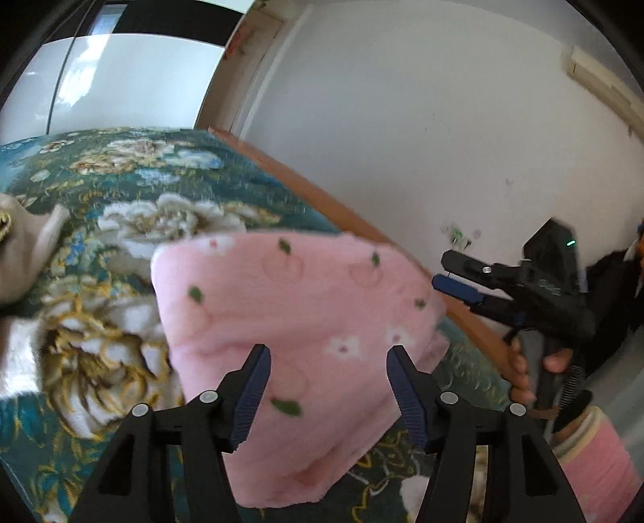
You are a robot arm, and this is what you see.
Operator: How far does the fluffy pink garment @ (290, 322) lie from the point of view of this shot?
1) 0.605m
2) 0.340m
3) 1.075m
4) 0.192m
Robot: 4) 0.192m
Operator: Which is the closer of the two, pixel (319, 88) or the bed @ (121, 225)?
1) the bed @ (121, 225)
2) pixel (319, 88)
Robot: 1) the bed @ (121, 225)
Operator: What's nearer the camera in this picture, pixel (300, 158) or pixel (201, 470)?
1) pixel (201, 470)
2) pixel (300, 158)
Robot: 1) pixel (201, 470)
